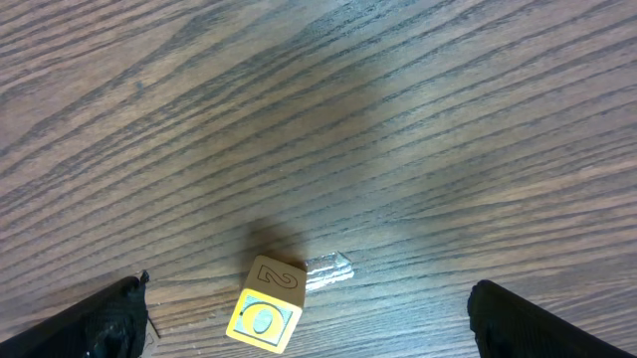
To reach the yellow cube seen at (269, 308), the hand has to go left.
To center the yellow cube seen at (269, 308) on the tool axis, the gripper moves 0.02m to the left and 0.05m down.
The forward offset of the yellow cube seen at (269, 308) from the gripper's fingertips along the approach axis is 0.04m.
